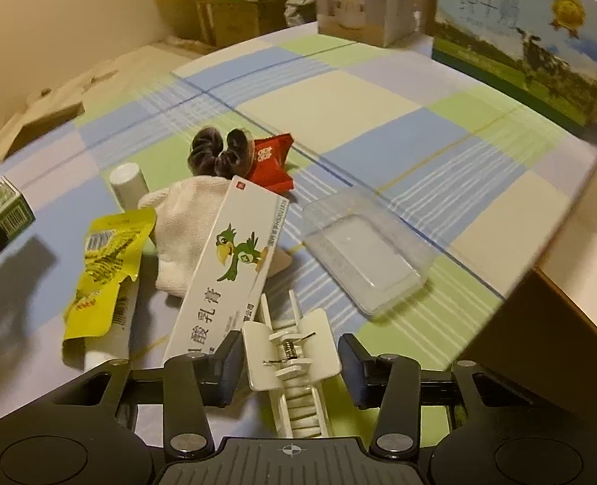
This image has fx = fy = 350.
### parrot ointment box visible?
yes

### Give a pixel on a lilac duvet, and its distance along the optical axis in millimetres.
I can't spot any lilac duvet.

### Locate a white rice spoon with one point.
This photo doesn't show any white rice spoon.

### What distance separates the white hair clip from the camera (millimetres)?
approximately 144 mm

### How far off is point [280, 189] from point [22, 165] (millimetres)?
approximately 364 mm

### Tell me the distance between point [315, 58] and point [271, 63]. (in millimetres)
approximately 67 mm

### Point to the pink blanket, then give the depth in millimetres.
This image doesn't seem to have a pink blanket in it.

